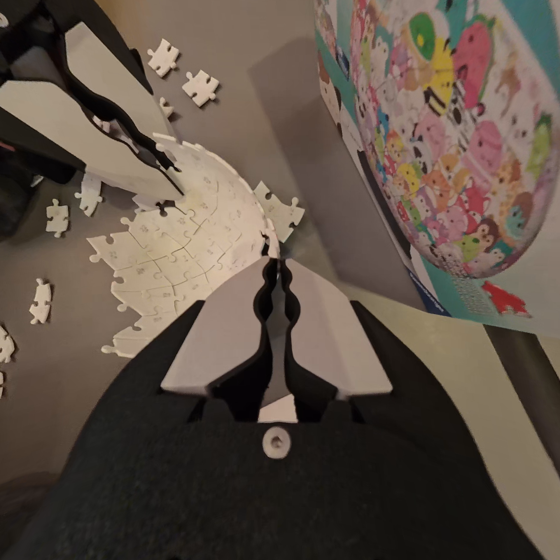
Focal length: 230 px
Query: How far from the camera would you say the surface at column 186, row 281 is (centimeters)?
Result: 18.2cm.
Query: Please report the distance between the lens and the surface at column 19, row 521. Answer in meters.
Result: 0.186m.
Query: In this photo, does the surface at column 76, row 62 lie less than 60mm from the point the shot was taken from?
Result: No.
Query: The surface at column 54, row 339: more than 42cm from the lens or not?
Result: No.
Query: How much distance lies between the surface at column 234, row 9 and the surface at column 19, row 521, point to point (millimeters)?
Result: 474mm.
